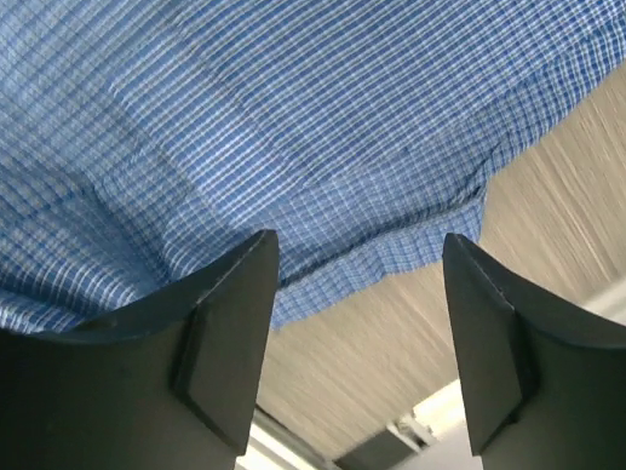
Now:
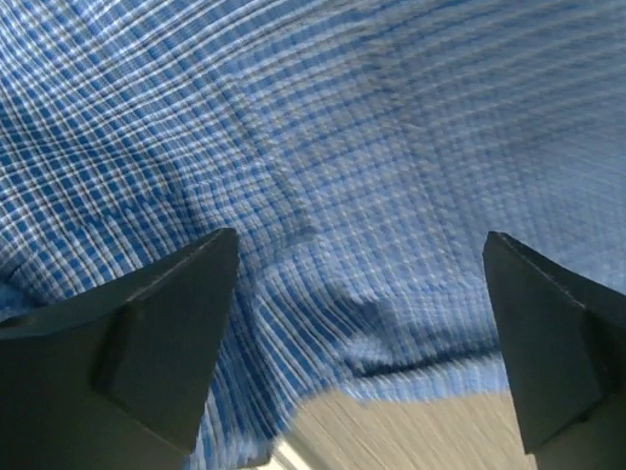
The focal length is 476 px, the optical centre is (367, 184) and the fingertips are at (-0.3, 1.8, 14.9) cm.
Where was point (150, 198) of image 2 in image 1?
[67, 198]
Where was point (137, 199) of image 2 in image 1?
[57, 201]
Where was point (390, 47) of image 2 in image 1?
[202, 41]
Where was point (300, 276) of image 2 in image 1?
[194, 224]
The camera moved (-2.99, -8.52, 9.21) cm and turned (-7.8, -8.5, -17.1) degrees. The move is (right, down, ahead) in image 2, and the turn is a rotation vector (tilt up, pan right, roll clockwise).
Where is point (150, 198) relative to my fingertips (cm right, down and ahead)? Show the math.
In image 1: (67, 198)
Lens distortion: small
Corrected for the turn = (67, 198) rotated by (7.8, 8.5, 17.1) degrees = (171, 61)
Shift in y = 61 - 198 = -137 px
Pixels from centre = 61 - 184 = -123 px
Depth = (focal length * move down - pixels from centre * move ahead) / shift = (476 * (-8.52) - (-123) * 9.21) / (-137) = (-4055.52 - (-1132.83)) / (-137) = -2922.69 / (-137) = 21.3 cm
Right of the camera = (x - centre x) * depth / focal length = (150 - 367) * 21.3 / 476 = -9.7 cm
Down from the camera = (y - centre y) * depth / focal length = (198 - 184) * 21.3 / 476 = 0.6 cm
Offset = (right, down, depth) - fingertips = (-9.7, 0.6, 21.3) - (-0.3, 1.8, 14.9) = (-9.4, -1.2, 6.4) cm
Is that point where the fingertips would close? no
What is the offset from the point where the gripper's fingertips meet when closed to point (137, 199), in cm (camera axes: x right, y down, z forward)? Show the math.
In image 1: (57, 201)
Lens distortion: small
Corrected for the turn = (57, 201) rotated by (7.8, 8.5, 17.1) degrees = (162, 62)
Shift in y = 62 - 199 = -137 px
Pixels from centre = 62 - 184 = -122 px
Depth = (focal length * move down - pixels from centre * move ahead) / shift = (476 * (-8.52) - (-122) * 9.21) / (-137) = (-4055.52 - (-1123.62)) / (-137) = -2931.9 / (-137) = 21.4 cm
Right of the camera = (x - centre x) * depth / focal length = (137 - 367) * 21.4 / 476 = -10.3 cm
Down from the camera = (y - centre y) * depth / focal length = (199 - 184) * 21.4 / 476 = 0.7 cm
Offset = (right, down, depth) - fingertips = (-10.3, 0.7, 21.4) - (-0.3, 1.8, 14.9) = (-10.0, -1.1, 6.5) cm
Is that point where the fingertips would close? no
